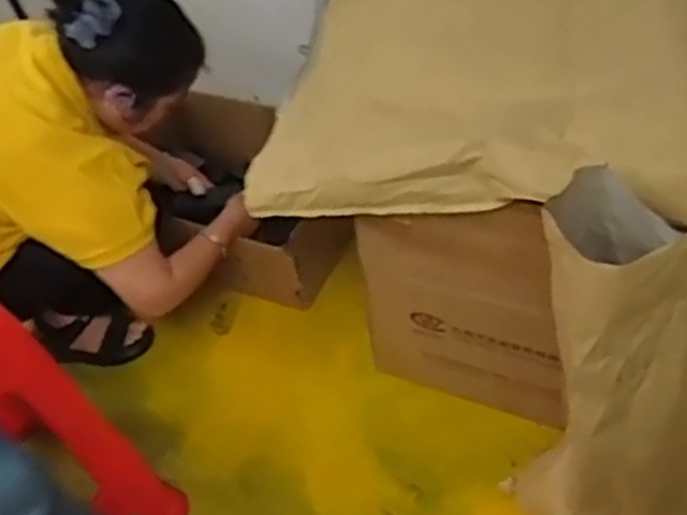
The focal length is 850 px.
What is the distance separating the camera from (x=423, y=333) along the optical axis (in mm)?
1415

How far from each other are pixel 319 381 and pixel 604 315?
855 mm

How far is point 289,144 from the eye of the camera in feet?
4.123

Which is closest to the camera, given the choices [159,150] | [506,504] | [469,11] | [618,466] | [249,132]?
[618,466]

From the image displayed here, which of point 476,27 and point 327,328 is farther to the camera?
point 327,328

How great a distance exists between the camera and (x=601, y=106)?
41.98 inches

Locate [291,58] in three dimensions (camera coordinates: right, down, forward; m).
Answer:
(-0.097, -0.379, 1.650)

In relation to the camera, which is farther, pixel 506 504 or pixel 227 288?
pixel 227 288

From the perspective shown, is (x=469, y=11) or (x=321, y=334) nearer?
(x=469, y=11)

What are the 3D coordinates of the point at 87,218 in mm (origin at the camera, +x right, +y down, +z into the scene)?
(-403, -61, 1374)

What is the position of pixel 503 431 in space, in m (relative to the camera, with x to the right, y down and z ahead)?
(0.285, 0.310, 1.481)

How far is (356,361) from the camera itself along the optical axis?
1.633 meters

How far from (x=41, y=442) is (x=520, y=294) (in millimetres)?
703

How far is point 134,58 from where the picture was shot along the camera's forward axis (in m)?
1.384

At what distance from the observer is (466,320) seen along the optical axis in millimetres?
1339

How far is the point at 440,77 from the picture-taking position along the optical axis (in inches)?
47.23

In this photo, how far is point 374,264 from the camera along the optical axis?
4.438 ft

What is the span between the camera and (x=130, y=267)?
1.432 metres

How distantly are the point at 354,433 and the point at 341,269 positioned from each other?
34.0 cm

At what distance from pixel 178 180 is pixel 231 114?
26.2 centimetres

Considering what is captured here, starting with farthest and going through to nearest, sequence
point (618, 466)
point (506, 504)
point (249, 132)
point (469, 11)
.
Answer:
point (249, 132), point (506, 504), point (469, 11), point (618, 466)

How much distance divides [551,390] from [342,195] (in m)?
0.504

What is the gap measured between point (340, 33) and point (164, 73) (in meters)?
0.295
